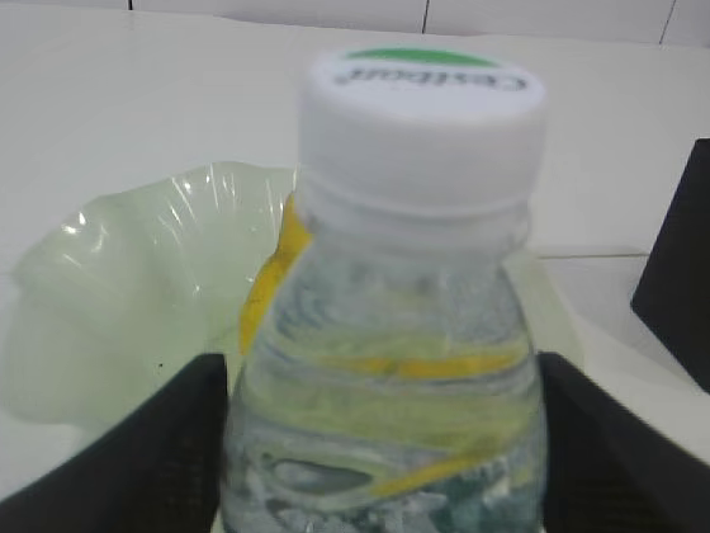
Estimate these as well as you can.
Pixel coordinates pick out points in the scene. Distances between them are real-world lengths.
distance from pixel 309,64 to pixel 676,217 is roughly 19.1 in
Depth-wise, pixel 283,86 exceeds pixel 206,295 by 12.4 in.
Of pixel 142,39 and pixel 187,258, the one sitting further away is pixel 142,39.
The image puts pixel 654,256 at a depth of 13.1 in.
From the viewpoint of this photo, pixel 676,217 is 12.5 in away.
The real-world distance between pixel 283,86 and pixel 654,256 is approximately 16.3 in.
From the lens, pixel 309,64 is about 27.6 in away.
